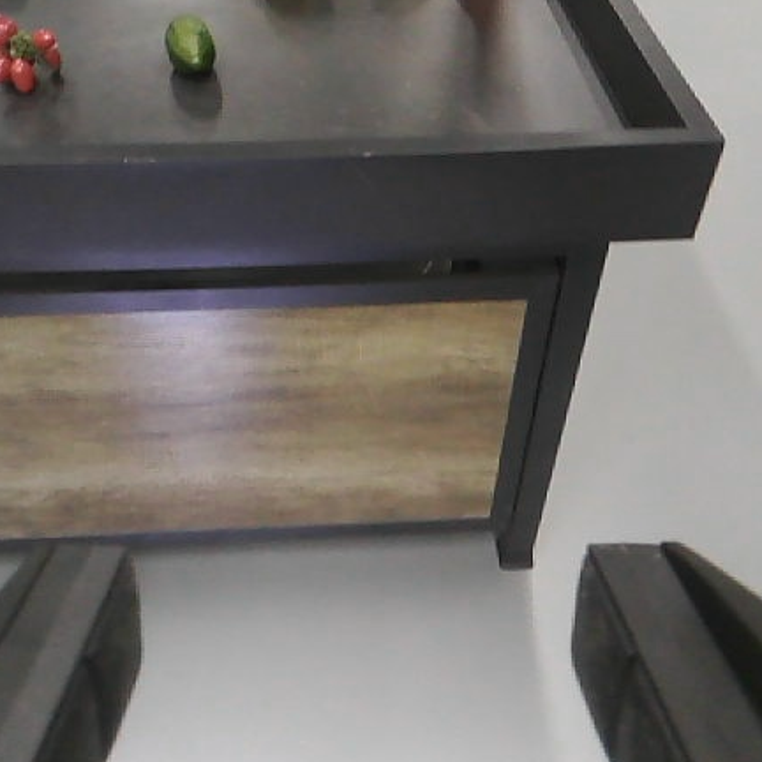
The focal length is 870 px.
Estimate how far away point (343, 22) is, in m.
1.028
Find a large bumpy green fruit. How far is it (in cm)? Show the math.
Position in the image: (189, 41)
Edge pixels: (180, 16), (199, 73)
Size in pixels = √((199 − 180)² + (73 − 16)²) = 60 px
True size ≈ 6.4 cm
Depth = focal length × true size / size in pixels = 870 × 6.4 / 60 = 92.8 cm
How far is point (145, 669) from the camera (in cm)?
106.4
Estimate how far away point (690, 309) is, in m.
1.661
